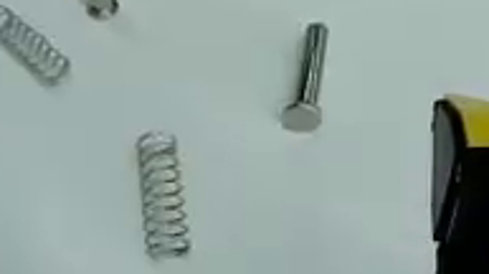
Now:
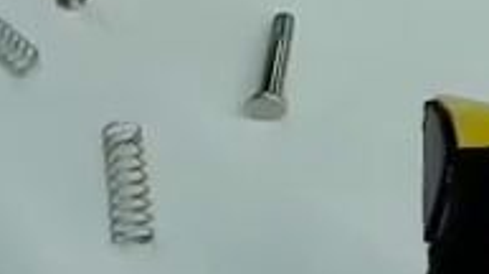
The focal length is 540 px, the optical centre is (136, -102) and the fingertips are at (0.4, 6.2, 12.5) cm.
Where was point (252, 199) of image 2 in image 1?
[286, 209]
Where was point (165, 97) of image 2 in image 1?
[199, 108]
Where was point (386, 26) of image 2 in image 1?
[413, 34]
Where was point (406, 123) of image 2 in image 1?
[421, 127]
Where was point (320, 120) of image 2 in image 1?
[353, 130]
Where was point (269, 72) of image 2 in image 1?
[304, 82]
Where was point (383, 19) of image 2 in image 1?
[411, 27]
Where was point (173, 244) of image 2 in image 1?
[206, 256]
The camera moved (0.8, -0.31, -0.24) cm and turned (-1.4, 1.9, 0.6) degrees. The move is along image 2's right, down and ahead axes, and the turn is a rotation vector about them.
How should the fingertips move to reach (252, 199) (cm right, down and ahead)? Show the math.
Match in image 1: (286, 209)
Lens distortion: too large to triangulate
Depth ≈ 19.0 cm
Right of the camera ≈ 4.6 cm
Down from the camera ≈ 12.1 cm
Offset = (right, down, depth) - fingertips = (4.6, 12.1, 19.0) - (0.4, 6.2, 12.5) = (4.2, 5.9, 6.5) cm
Is that point where the fingertips would close? no
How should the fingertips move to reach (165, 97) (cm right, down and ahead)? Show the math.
Match in image 1: (199, 108)
Lens distortion: large, but it mostly cancels out here
Corrected for the turn = (199, 108) rotated by (1.4, -1.9, -0.6) degrees = (183, 92)
Shift in x = 183 - 165 = 18 px
Pixels from centre = 183 - 136 = 47 px
Depth = (focal length × move right - pixels from centre × move ahead) / shift = (540 × 0.8 - 47 × (-0.24)) / 18 = (432 - (-11.28)) / 18 = 443.28 / 18 = 24.6 cm
Right of the camera ≈ 1.4 cm
Down from the camera ≈ 9.6 cm
Offset = (right, down, depth) - fingertips = (1.4, 9.6, 24.6) - (0.4, 6.2, 12.5) = (1.0, 3.4, 12.1) cm
Is that point where the fingertips would close? no
